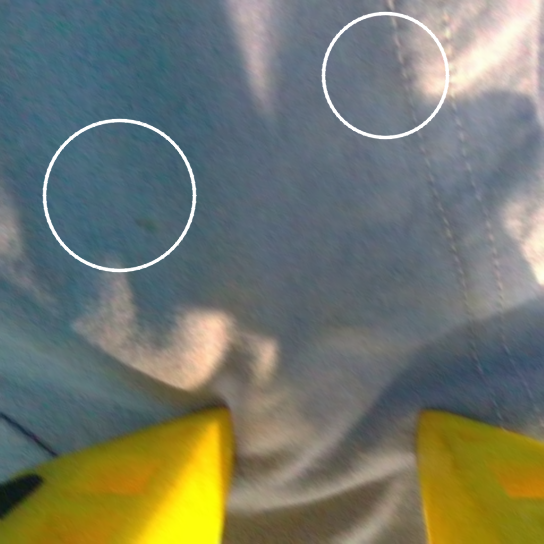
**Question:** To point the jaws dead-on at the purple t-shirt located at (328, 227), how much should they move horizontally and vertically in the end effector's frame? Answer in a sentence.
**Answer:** Jog 0.0 in right and 1.7 in up.

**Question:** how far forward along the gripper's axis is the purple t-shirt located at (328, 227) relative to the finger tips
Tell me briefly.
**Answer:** 0.2 in ahead.

